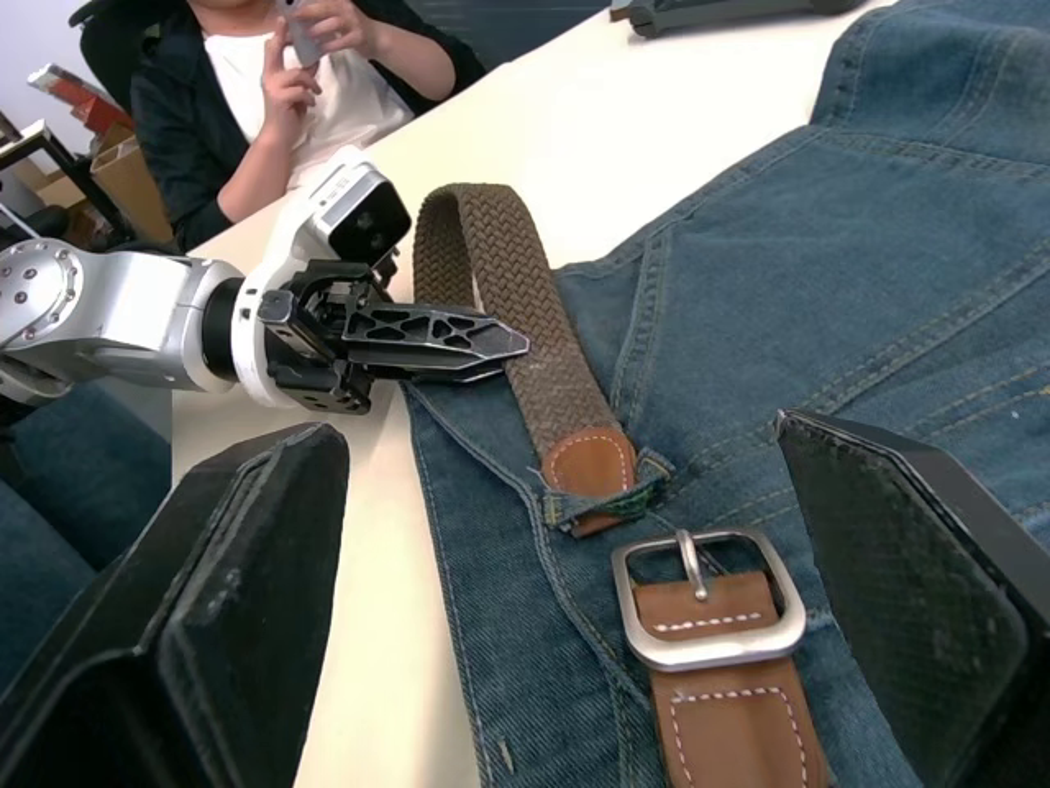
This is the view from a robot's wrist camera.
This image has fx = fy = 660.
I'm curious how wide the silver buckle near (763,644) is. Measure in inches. ~1.6 inches
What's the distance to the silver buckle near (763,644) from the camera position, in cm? ~14.4 centimeters
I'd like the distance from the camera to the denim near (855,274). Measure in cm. ~24.5 centimeters
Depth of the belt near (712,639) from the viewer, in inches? ~5.9 inches
